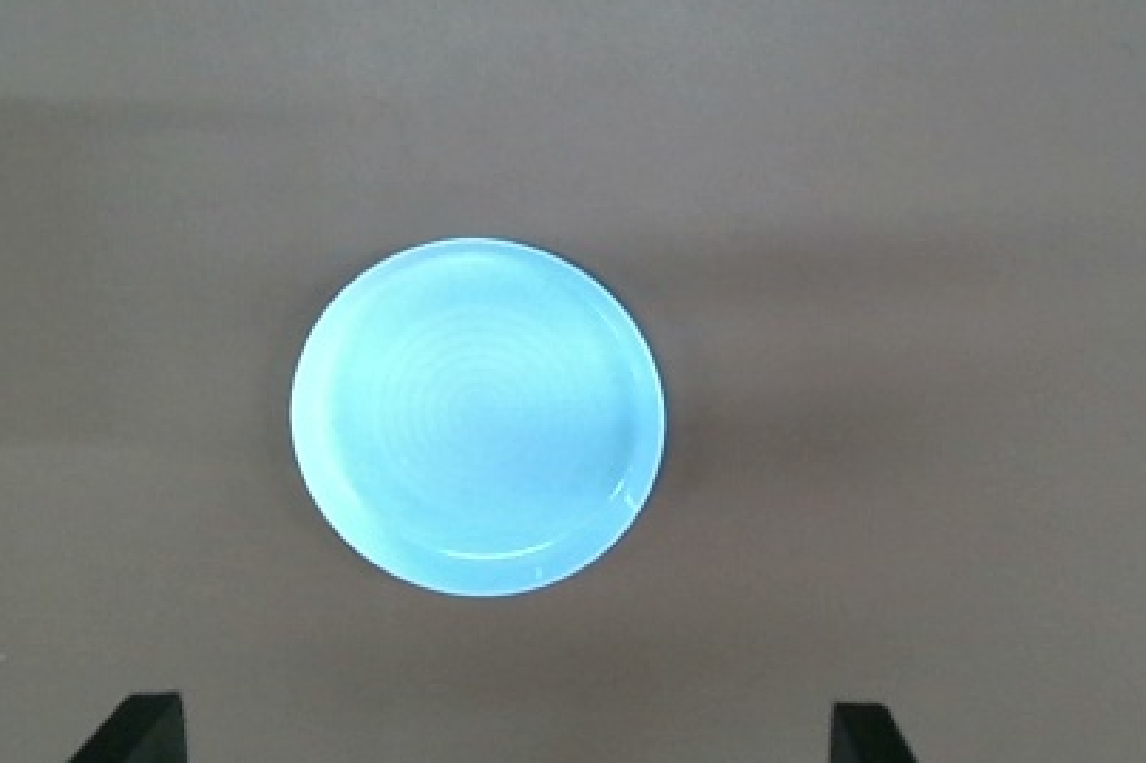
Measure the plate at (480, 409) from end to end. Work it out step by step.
Physical size ~ 18.4 cm
Endpoints: (293, 416), (662, 416)
Size in the image = 662 - 293 = 369 px
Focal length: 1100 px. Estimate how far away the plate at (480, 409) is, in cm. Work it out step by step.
Distance = focal length * physical size / size in the image = 1100 * 18.4 / 369 = 54.9 cm
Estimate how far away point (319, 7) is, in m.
0.52
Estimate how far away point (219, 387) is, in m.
0.56
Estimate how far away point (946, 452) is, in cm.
56.2
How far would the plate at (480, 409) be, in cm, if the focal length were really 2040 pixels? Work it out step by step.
Distance = focal length * physical size / size in the image = 2040 * 18.4 / 369 = 101.7 cm
